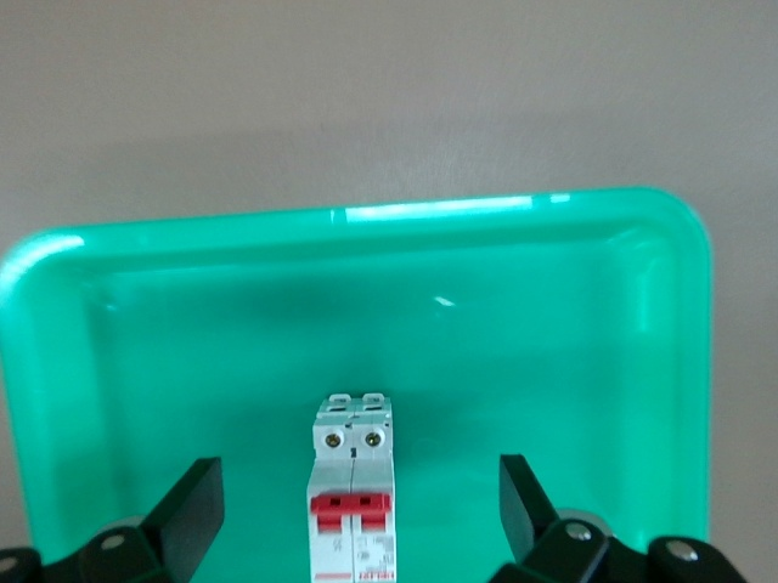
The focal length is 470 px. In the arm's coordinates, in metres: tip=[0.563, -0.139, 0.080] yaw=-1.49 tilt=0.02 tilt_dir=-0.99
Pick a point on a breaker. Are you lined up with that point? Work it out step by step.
Breaker: pixel (355, 485)
Going straight down, the gripper lands at: (366, 406)
Gap right in the picture ≈ -0.003 m
Gap up in the picture ≈ -0.021 m
Picture right, in the arm's axes = (cos(yaw), sin(yaw)) = (cos(-1.49), sin(-1.49)) = (0.081, -0.997)
Picture up, in the arm's axes = (-sin(yaw), cos(yaw)) = (0.997, 0.081)
Move = gap right * picture right + gap up * picture up = -0.003 * (0.081, -0.997) + (-0.021) * (0.997, 0.081) = (-0.021, 0.001) m
New position = tip + move = (0.563, -0.139) + (-0.021, 0.001) = (0.542, -0.138) m
Distance to move = sqrt((-0.021)^2 + 0.001^2) = 0.021 m
Lined up (within 0.02 m)? 0.021 >= 0.02, so no
